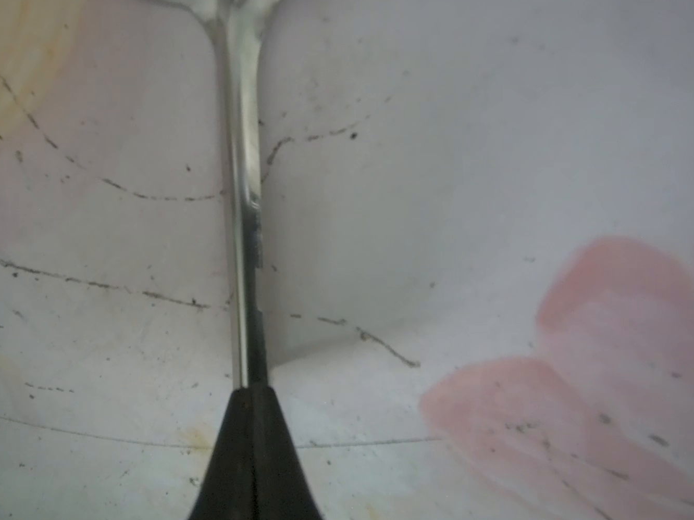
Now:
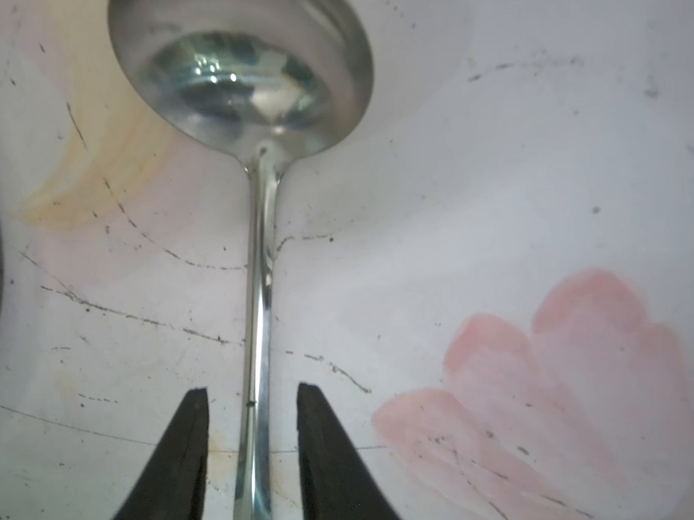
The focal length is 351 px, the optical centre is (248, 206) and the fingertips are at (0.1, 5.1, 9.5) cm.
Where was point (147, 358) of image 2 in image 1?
[101, 334]
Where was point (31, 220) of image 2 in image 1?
out of view
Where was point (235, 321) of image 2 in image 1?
[213, 276]
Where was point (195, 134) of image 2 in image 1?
out of view
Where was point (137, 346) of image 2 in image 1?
[86, 319]
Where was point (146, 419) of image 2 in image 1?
[111, 411]
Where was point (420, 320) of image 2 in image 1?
[501, 255]
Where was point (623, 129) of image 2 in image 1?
out of view
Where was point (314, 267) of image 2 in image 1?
[328, 184]
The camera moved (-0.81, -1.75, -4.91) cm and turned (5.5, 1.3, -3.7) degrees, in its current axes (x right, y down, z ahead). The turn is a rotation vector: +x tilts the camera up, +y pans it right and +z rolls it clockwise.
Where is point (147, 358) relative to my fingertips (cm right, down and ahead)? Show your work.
Match in image 1: (101, 334)
Lens distortion: small
Corrected for the turn = (101, 334) rotated by (-5.5, -1.3, 3.7) degrees = (76, 365)
Shift in x = 76 − 147 = -71 px
Pixels from centre = 76 − 248 = -172 px
Depth = (focal length × move right − pixels from centre × move ahead) ÷ shift = (351 × (-0.81) − (-172) × (-4.91)) ÷ (-71) = (-284.31 − 844.52) ÷ (-71) = -1128.83 ÷ (-71) = 15.9 cm
Right of the camera ≈ -4.6 cm
Down from the camera ≈ 6.4 cm
From the fingertips = (right, down, depth) − fingertips = (-4.6, 6.4, 15.9) − (0.1, 5.1, 9.5) = (-4.7, 1.3, 6.4) cm
Between the fingers? no
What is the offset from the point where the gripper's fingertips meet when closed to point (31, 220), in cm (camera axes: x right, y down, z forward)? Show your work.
Match in image 1: out of view, so can't triangulate
Depth by eye ≈ 16.0 cm
Right of the camera = (x − centre x) × depth ÷ focal length = (31 − 248) × 16.0 ÷ 351 = -9.9 cm
Down from the camera = (y − centre y) × depth ÷ focal length = (220 − 206) × 16.0 ÷ 351 = 0.6 cm
From the fingertips = (right, down, depth) − fingertips = (-9.9, 0.6, 16.0) − (0.1, 5.1, 9.5) = (-10.0, -4.5, 6.5) cm
Between the fingers? no
